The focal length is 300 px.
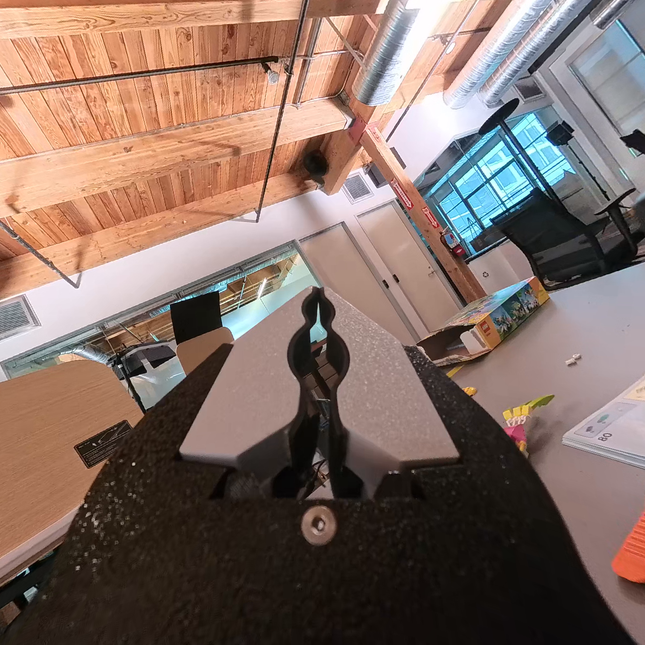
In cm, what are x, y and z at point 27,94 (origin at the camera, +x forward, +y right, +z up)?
(203.7, -209.8, 161.6)

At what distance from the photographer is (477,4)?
3.693 m

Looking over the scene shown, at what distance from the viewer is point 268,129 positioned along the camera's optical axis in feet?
10.762

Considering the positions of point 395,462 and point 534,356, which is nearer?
point 395,462

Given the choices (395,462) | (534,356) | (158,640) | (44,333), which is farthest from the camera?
(44,333)

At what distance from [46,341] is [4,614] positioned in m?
2.596

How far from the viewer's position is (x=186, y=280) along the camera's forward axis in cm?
388.2

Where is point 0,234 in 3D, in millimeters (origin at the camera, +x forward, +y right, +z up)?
(2868, -3216, 880)

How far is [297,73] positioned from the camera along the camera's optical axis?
10.308 ft

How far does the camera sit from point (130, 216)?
11.926 feet

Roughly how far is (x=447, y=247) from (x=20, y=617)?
4082mm

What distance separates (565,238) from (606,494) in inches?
86.48

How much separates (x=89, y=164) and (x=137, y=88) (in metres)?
0.767

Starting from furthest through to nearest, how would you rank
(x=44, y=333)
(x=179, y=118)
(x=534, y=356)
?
1. (x=44, y=333)
2. (x=179, y=118)
3. (x=534, y=356)

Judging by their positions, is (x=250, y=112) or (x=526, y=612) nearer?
(x=526, y=612)

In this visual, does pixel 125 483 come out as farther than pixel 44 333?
No

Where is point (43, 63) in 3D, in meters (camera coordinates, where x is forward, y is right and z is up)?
(1.944, -1.895, 1.752)

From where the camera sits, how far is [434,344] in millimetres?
731

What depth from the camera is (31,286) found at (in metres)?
3.233

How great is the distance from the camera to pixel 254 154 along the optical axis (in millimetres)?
3881

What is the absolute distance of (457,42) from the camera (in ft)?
13.482

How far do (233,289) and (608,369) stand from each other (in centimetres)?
426.9

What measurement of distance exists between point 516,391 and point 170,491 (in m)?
0.451
